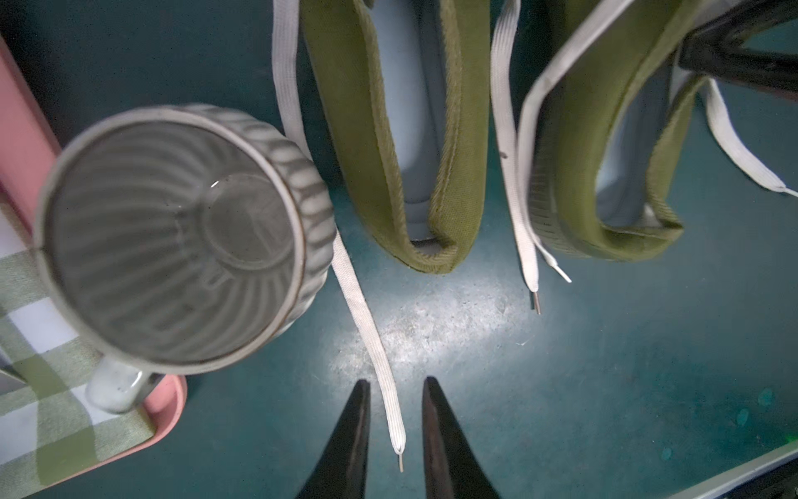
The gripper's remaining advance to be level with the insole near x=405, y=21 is 13.2 centimetres.
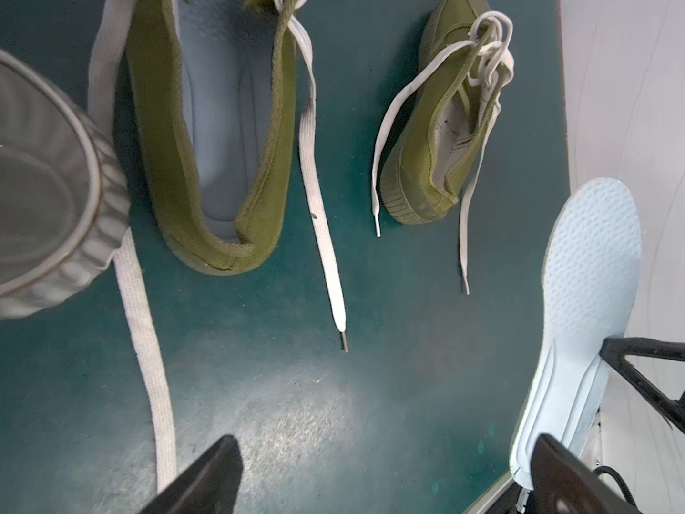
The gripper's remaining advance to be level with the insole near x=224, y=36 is 20.4 centimetres.
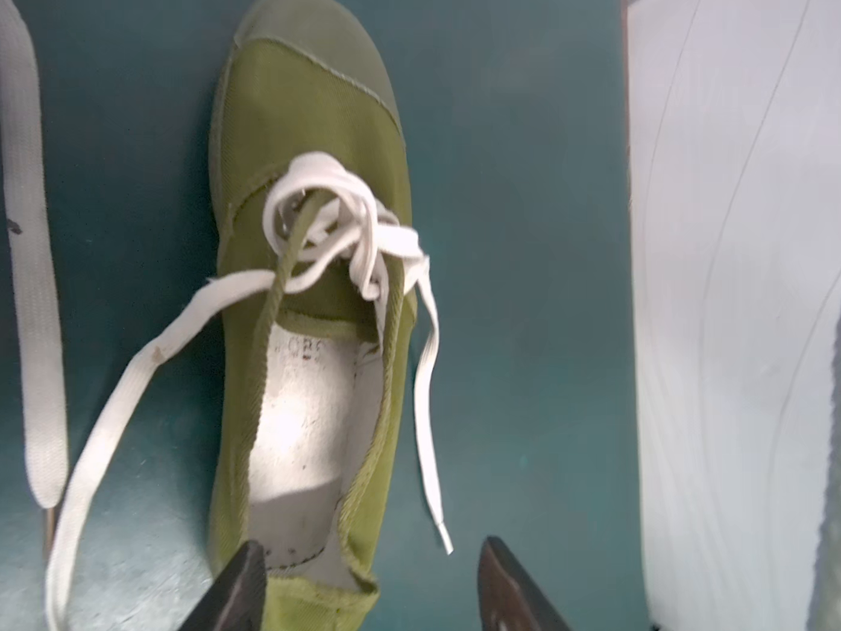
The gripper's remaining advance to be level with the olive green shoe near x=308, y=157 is 8.1 centimetres.
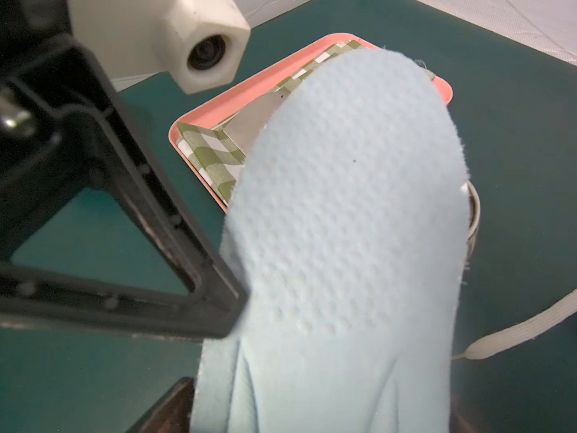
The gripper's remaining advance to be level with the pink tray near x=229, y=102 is 36.5 centimetres.
